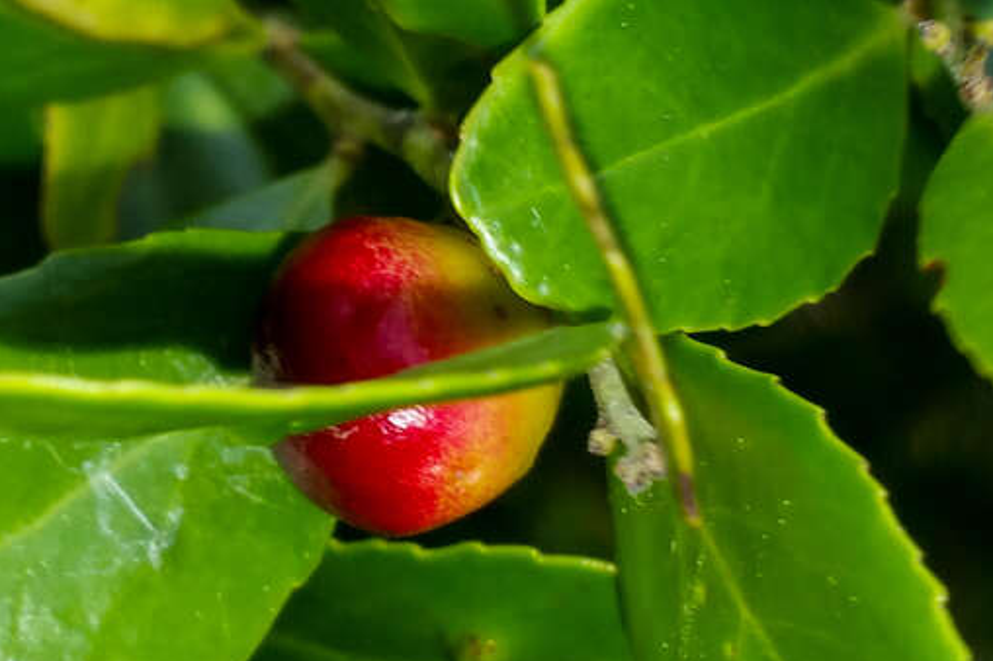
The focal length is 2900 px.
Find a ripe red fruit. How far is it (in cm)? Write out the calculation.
Location: (393, 335)
Endpoints: (354, 221), (450, 523)
Size in the image = √((450 − 354)² + (523 − 221)²) = 317 px
True size ≈ 1.2 cm
Distance from the camera = focal length × true size ÷ size in the image = 2900 × 1.2 ÷ 317 = 11.0 cm
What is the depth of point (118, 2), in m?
0.12
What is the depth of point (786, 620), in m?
0.10
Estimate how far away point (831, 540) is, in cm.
10.1
